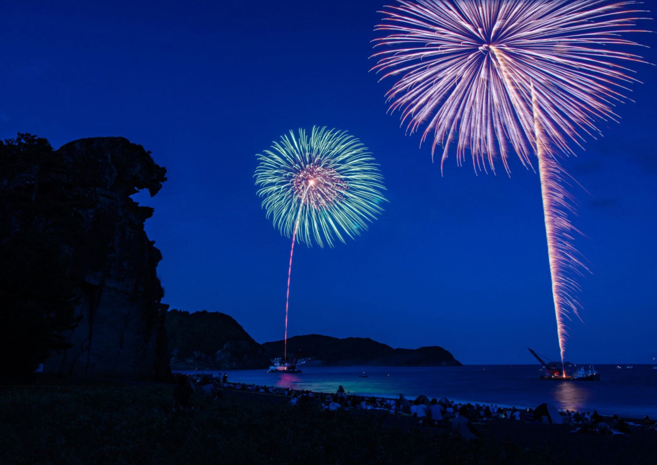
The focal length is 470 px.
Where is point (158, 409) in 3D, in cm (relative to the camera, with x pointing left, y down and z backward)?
(608, 631, -1673)

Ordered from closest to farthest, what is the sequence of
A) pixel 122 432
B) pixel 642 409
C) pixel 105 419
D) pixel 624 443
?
pixel 122 432
pixel 105 419
pixel 624 443
pixel 642 409

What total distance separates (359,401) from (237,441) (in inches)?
1260

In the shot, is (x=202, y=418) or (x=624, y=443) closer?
(x=202, y=418)

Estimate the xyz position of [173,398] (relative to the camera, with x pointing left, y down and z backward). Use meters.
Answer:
(7.47, 7.98, -22.48)

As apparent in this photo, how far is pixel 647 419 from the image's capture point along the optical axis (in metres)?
38.7

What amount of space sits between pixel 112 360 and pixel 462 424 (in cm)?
3363

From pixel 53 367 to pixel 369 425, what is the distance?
31503 millimetres

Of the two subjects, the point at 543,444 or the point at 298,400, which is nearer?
the point at 543,444

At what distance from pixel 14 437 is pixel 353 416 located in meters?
12.2

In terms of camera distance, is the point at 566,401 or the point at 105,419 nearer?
the point at 105,419

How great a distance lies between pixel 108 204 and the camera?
44.2m

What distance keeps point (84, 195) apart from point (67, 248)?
8009 mm

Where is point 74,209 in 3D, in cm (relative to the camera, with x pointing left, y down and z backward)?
(2168, -196, -4000)

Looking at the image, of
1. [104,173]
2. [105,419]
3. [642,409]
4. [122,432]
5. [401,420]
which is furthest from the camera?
[642,409]

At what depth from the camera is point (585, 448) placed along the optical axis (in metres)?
18.4

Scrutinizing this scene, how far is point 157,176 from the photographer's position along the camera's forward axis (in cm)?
5294

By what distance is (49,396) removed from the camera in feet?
63.1

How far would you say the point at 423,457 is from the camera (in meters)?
9.88

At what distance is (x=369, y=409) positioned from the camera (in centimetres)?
3688

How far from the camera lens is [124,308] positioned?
141 ft

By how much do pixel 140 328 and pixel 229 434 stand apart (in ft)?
118

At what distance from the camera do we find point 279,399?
137ft
